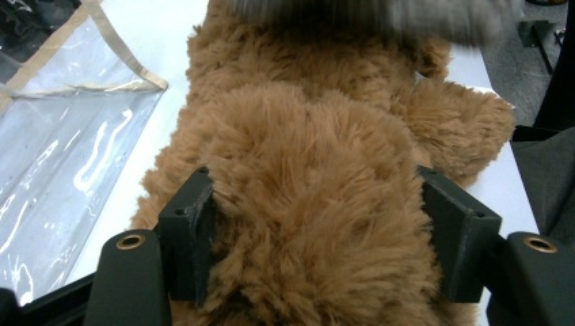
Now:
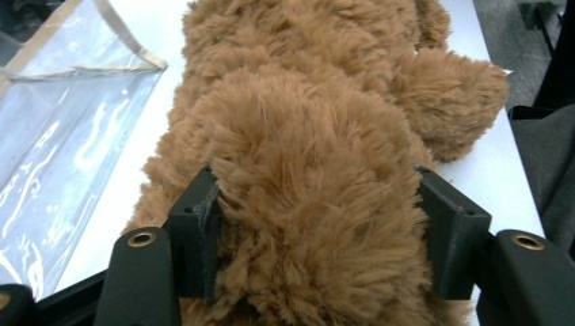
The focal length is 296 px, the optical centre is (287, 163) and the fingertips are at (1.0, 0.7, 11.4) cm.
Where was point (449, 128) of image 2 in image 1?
[448, 159]
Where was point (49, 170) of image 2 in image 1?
[47, 190]
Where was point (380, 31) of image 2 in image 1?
[380, 62]
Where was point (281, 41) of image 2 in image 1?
[282, 68]
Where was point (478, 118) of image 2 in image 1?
[479, 150]
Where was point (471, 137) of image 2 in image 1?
[473, 169]
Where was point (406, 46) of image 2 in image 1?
[405, 77]
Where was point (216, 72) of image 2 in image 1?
[218, 96]
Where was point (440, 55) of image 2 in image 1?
[439, 86]
